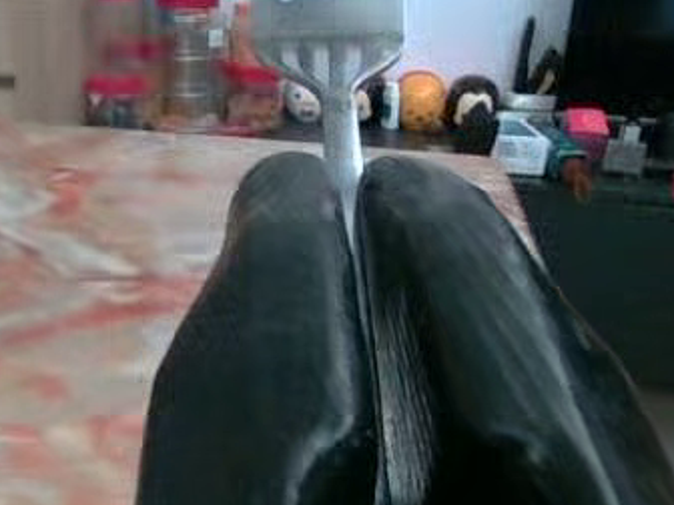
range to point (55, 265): 50.1 centimetres
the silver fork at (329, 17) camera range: 11.5 centimetres
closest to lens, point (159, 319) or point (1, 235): Point (159, 319)
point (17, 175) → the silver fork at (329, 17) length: 62.4 centimetres
